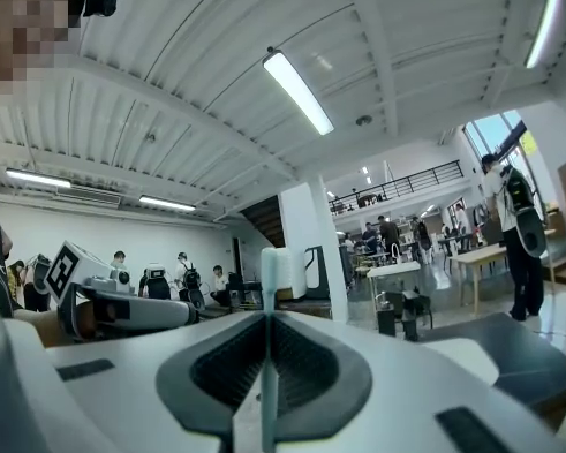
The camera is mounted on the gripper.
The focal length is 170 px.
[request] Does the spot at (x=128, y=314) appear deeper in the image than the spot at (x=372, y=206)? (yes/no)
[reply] no
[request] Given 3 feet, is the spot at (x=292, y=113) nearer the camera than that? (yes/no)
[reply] no
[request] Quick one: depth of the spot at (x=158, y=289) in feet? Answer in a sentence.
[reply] The camera is 8.2 feet from the spot at (x=158, y=289).
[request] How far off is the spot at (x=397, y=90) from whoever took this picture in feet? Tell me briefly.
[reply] 5.1 feet or so.
